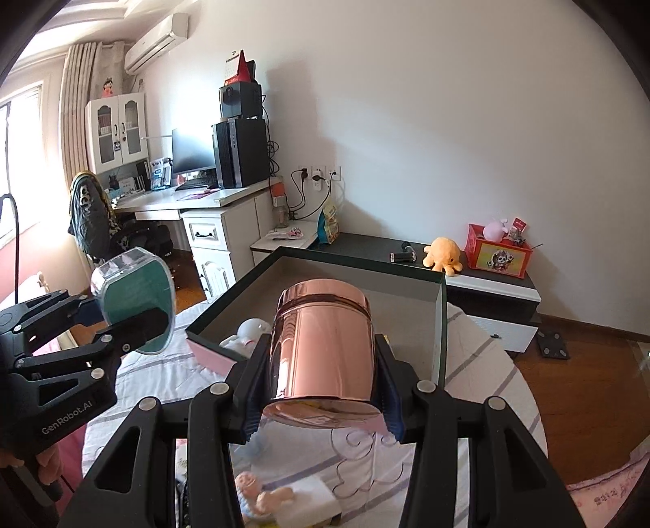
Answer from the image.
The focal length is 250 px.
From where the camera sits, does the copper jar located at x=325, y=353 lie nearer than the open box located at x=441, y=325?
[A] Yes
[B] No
A
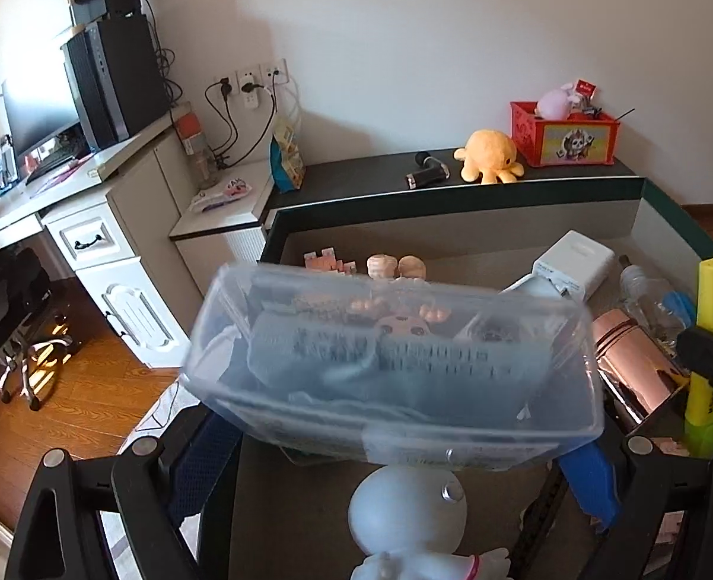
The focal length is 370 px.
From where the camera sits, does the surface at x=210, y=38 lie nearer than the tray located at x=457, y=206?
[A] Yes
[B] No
B
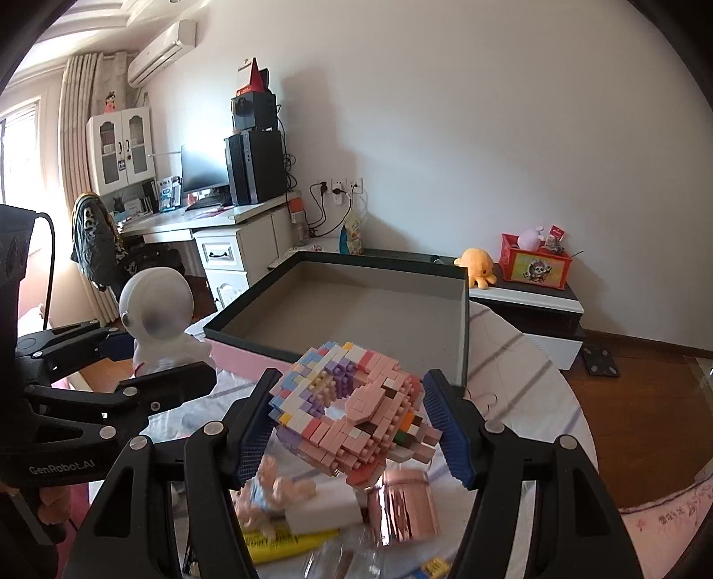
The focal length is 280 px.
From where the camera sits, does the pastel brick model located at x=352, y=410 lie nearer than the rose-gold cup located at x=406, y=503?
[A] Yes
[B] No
A
